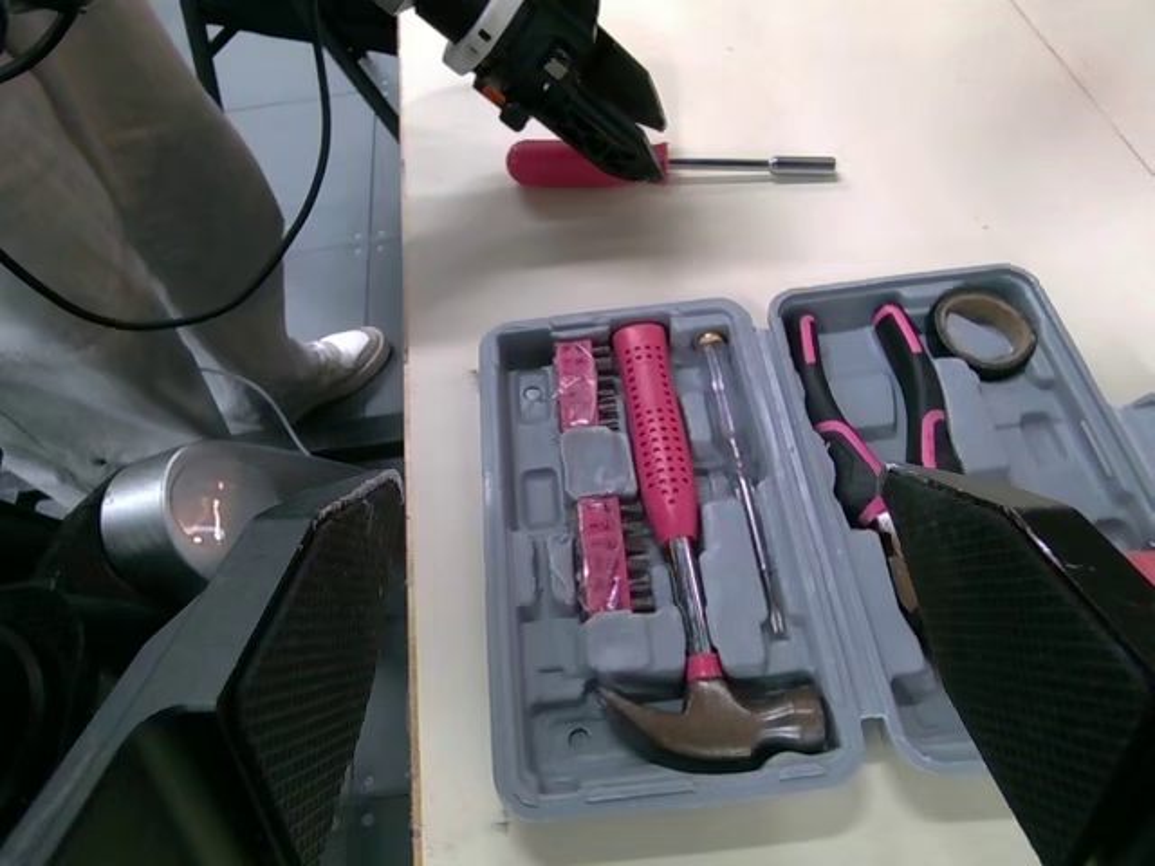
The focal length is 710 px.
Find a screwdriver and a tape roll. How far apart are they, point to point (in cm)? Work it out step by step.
Screwdriver: at (538, 163), depth ≈ 37.5 cm
Tape roll: at (977, 305), depth ≈ 30.9 cm
Offset across the image ≈ 21.7 cm
Depth offset = 37.5 − 30.9 = 6.6 cm
Distance = √(offset across the image² + depth offset²) = √(21.7² + 6.6²) = 22.7 cm
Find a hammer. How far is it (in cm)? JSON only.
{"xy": [715, 726], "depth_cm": 23.1}
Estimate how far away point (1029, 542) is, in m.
0.070
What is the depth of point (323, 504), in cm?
8.1
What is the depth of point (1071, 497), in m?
0.265
